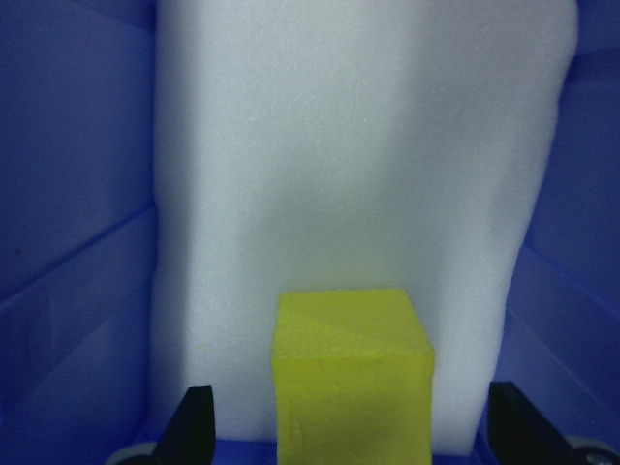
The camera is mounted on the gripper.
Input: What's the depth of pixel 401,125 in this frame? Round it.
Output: Depth: 19 centimetres.
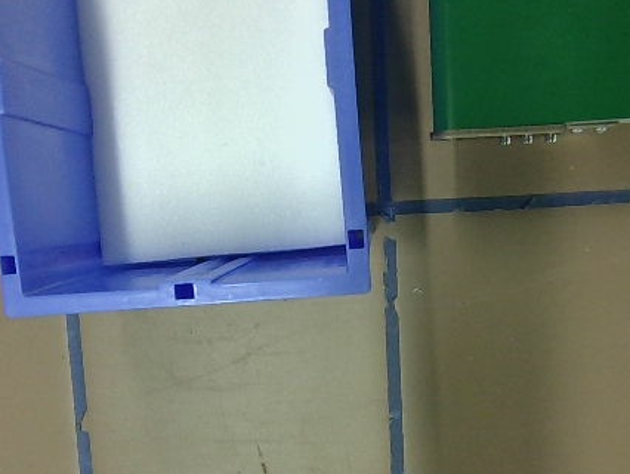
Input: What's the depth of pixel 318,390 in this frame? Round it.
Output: Depth: 51 centimetres.
